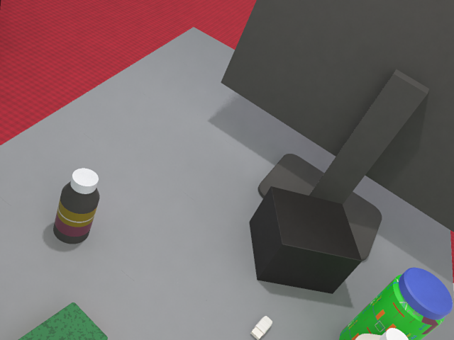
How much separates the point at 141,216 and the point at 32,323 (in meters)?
0.215

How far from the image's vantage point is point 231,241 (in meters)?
0.709

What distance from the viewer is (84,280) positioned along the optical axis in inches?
22.43

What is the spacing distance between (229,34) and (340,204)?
2584 millimetres

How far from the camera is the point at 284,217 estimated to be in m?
0.663

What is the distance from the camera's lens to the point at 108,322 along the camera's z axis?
1.776 ft

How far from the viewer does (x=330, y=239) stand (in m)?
0.667

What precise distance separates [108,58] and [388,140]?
190.0 cm

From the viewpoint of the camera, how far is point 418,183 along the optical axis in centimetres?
75.9

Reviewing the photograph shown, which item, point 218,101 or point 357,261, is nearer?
point 357,261

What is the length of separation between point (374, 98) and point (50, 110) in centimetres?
150.3

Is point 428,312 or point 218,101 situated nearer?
point 428,312

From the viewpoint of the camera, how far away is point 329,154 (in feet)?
3.301

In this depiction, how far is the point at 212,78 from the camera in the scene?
3.468ft

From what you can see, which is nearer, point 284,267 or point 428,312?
point 428,312

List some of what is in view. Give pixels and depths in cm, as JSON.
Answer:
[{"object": "monitor", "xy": [357, 99], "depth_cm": 74.4}, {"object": "plug", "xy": [262, 327], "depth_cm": 60.5}]

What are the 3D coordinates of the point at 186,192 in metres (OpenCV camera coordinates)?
(-0.064, 0.036, 0.752)

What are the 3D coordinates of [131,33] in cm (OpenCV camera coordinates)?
(-53.2, -76.1, 263.0)
